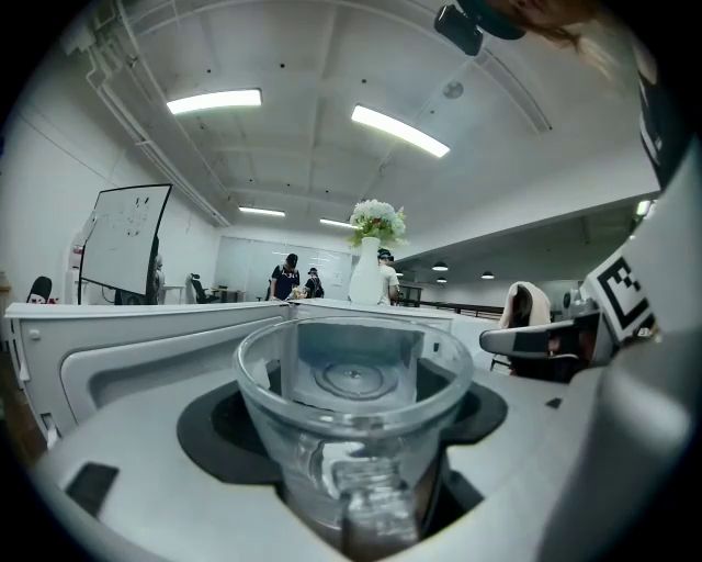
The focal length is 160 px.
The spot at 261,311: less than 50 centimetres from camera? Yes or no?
Yes

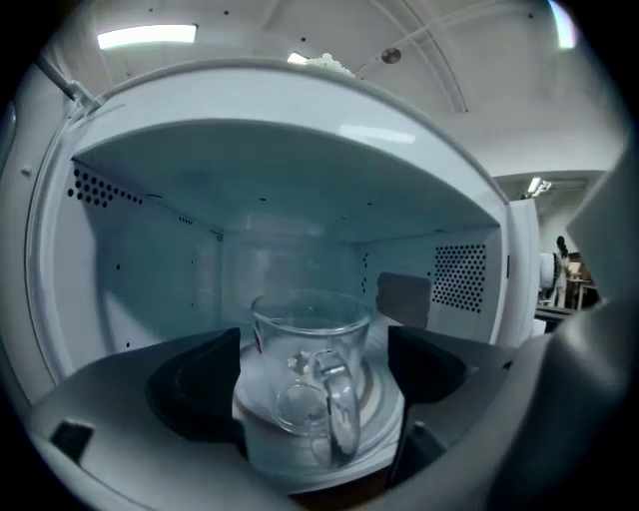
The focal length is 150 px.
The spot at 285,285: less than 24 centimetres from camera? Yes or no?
No

